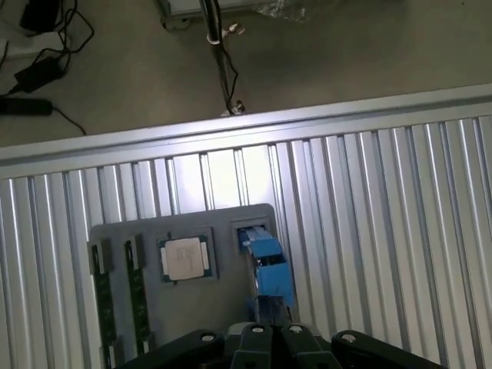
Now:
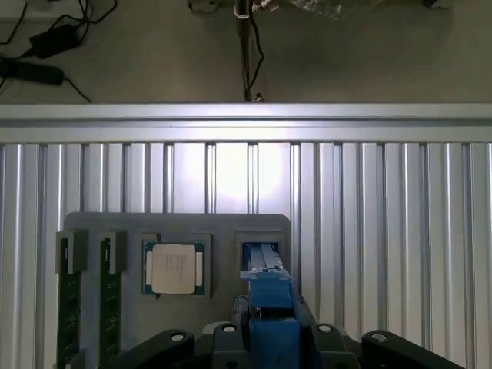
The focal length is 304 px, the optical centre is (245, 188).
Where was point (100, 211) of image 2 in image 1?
[119, 220]
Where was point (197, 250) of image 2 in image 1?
[201, 240]
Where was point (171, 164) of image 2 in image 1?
[173, 175]
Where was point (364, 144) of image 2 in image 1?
[327, 138]
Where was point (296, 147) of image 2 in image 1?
[273, 148]
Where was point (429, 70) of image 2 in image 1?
[394, 58]
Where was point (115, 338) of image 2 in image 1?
[145, 322]
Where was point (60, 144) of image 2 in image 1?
[79, 170]
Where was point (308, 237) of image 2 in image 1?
[292, 219]
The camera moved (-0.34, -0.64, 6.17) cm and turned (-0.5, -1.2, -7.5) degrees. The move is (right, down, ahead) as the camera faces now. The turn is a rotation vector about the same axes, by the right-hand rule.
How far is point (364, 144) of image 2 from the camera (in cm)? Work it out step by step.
Same point in image 1: (327, 138)
Lens distortion: small
Without the rotation = (327, 138) rotated by (0.5, 1.2, 7.5) degrees = (340, 147)
Shift in x = 340 − 364 = -24 px
Pixels from centre = 340 − 245 = 95 px
Depth = (focal length × move right − pixels from centre × move ahead) ÷ shift = (304 × (-0.34) − 95 × 6.17) ÷ (-24) = (-103.36 − 586.15) ÷ (-24) = -689.51 ÷ (-24) = 28.7 cm
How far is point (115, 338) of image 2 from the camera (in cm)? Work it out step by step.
Same point in image 1: (145, 322)
Lens distortion: small
Without the rotation = (145, 322) rotated by (0.5, 1.2, 7.5) degrees = (136, 304)
Shift in y = 304 − 338 = -34 px
Pixels from centre = 304 − 188 = 116 px
Depth = (focal length × move down − pixels from centre × move ahead) ÷ shift = (304 × (-0.64) − 116 × 6.17) ÷ (-34) = (-194.56 − 715.72) ÷ (-34) = -910.28 ÷ (-34) = 26.8 cm
